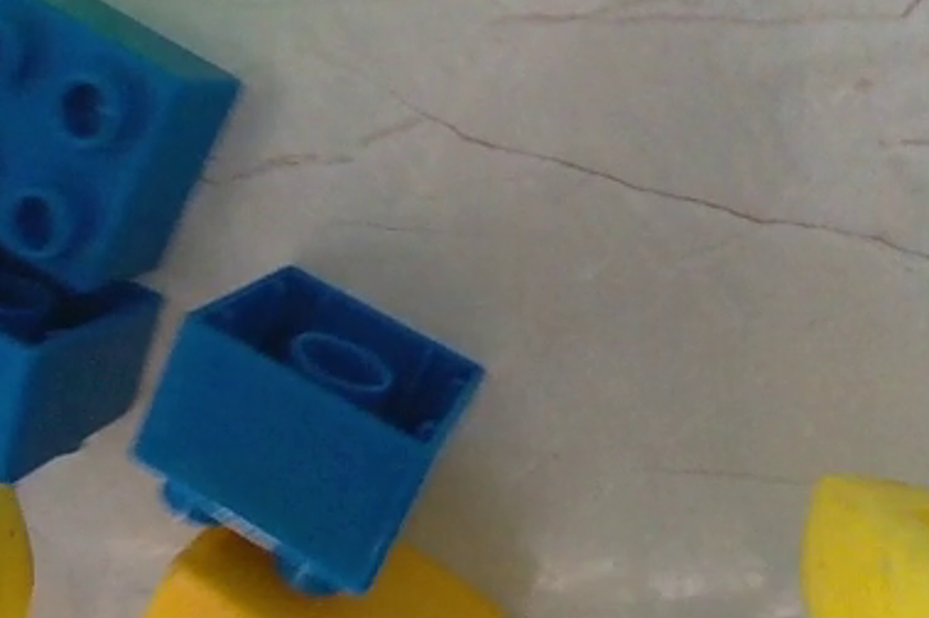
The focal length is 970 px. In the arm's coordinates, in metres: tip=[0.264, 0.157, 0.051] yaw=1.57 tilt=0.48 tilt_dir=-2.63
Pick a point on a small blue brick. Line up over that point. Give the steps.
Small blue brick: pixel (67, 141)
Where the gripper would land: (430, 498)
Error right in the image ≈ -0.047 m
Error up in the image ≈ 0.038 m
Image right, in the arm's axes = (cos(yaw), sin(yaw)) = (cos(1.57), sin(1.57)) = (0.001, 1.000)
Image up, in the arm's axes = (-sin(yaw), cos(yaw)) = (-1.000, 0.001)
Move = error right × image right + error up × image up = -0.047 × (0.001, 1.000) + 0.038 × (-1.000, 0.001) = (-0.038, -0.047) m
New position = tip + move = (0.264, 0.157) + (-0.038, -0.047) = (0.226, 0.110) m
Distance to move = √((-0.038)² + (-0.047)²) = 0.060 m
Lined up before the move (within 0.02 m)? 0.060 ≥ 0.02, so no
